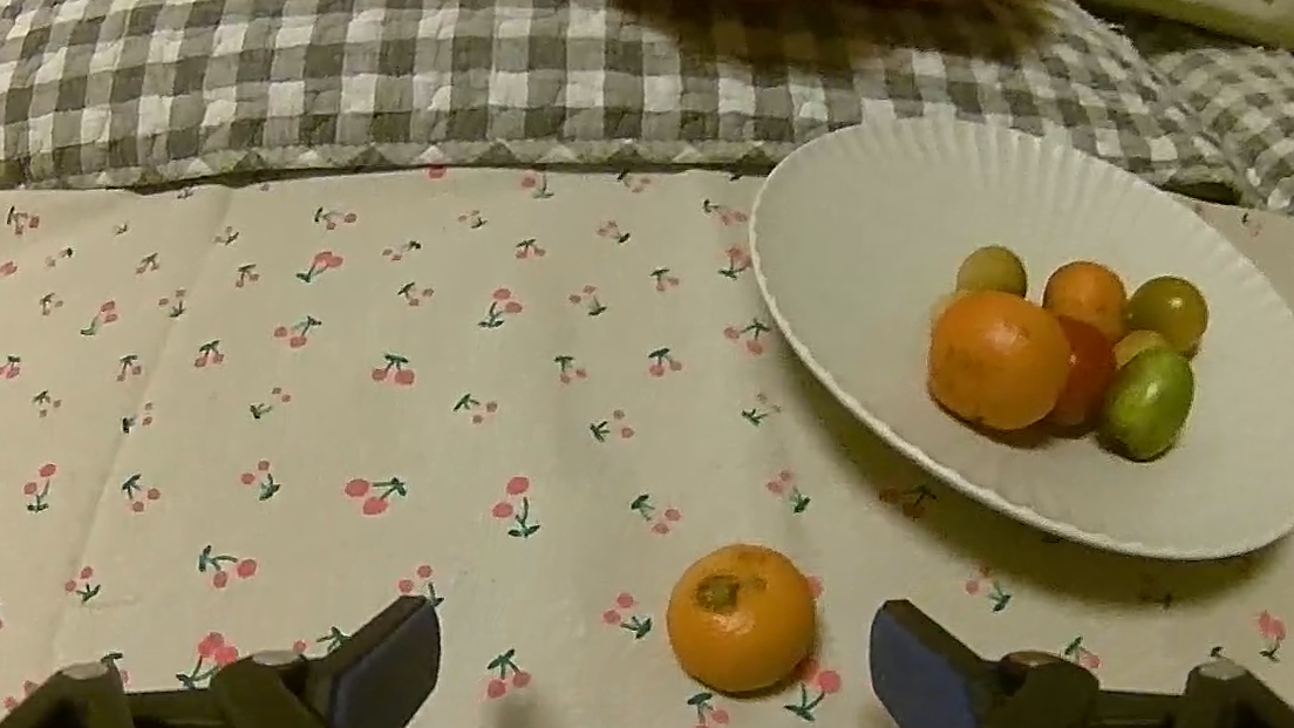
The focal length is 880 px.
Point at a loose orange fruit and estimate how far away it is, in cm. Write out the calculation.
Position in the image: (740, 618)
Opposite edges: (663, 620), (817, 620)
Span in pixels = 817 − 663 = 154 px
Actual span ≈ 3.6 cm
Distance from the camera = focal length × actual span / span in pixels = 880 × 3.6 / 154 = 20.6 cm
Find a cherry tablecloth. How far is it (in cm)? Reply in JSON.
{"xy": [197, 383], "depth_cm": 25.7}
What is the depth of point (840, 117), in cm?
34.9
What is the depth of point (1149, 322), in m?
0.27
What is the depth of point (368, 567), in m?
0.22
